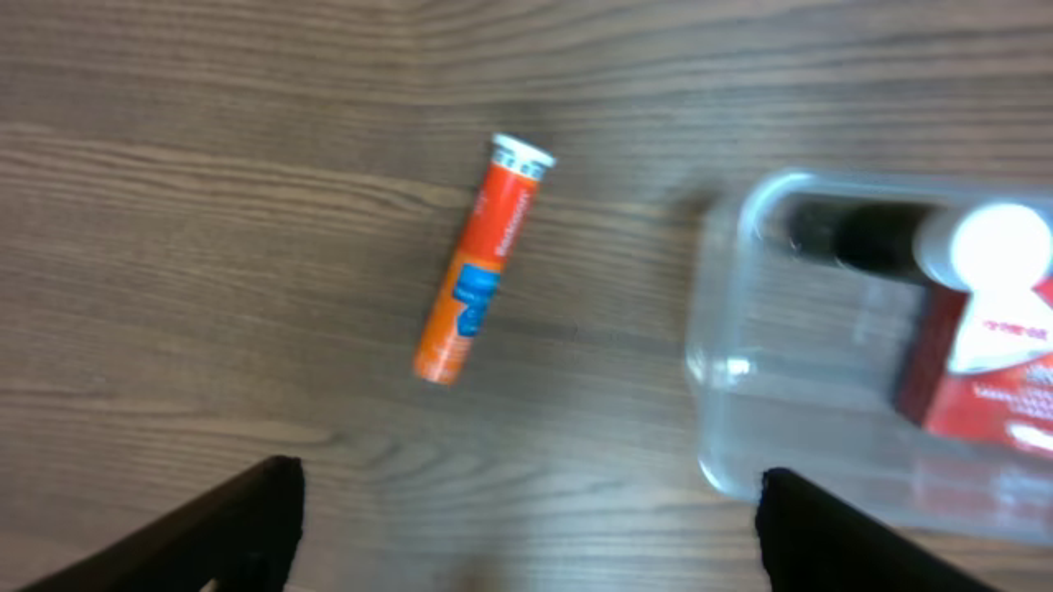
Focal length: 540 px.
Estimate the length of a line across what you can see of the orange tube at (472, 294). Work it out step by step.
Actual span: about 13.5 cm
Endpoints: (441, 381), (526, 144)
Apparent span = sqrt((526 - 441)^2 + (381 - 144)^2) = 252 px
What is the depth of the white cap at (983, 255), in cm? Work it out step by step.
Actual span: about 2.8 cm
Endpoints: (983, 206), (983, 290)
Apparent span = 290 - 206 = 84 px
Distance from the camera = focal length * actual span / apparent span = 540 * 2.8 / 84 = 18.0 cm
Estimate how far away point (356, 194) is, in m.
0.304
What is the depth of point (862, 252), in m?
0.219
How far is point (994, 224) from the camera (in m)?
0.170
